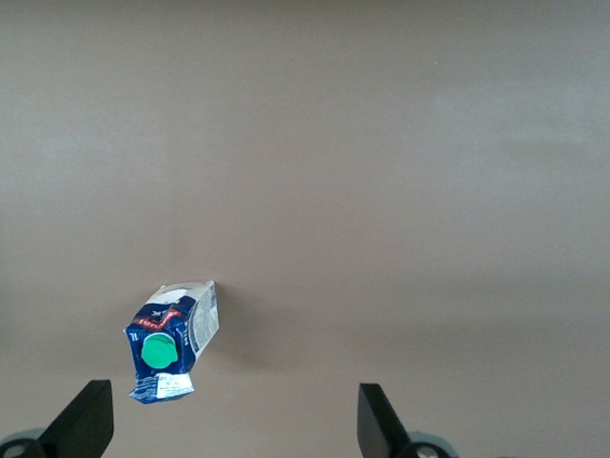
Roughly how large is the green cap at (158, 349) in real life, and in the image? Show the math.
Real size ≈ 3.3 cm
Edges: (151, 335), (166, 366)
Size in pixels = √((166 - 151)² + (366 - 335)²) = 34 px
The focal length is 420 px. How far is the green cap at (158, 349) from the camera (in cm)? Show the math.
Distance = focal length · real size / size in pixels = 420 · 3.3 / 34 = 40.8 cm
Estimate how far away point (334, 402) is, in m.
0.600
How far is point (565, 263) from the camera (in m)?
0.565
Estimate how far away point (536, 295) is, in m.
0.572
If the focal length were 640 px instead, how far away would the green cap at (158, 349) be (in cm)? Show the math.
Distance = focal length · real size / size in pixels = 640 · 3.3 / 34 = 62.1 cm
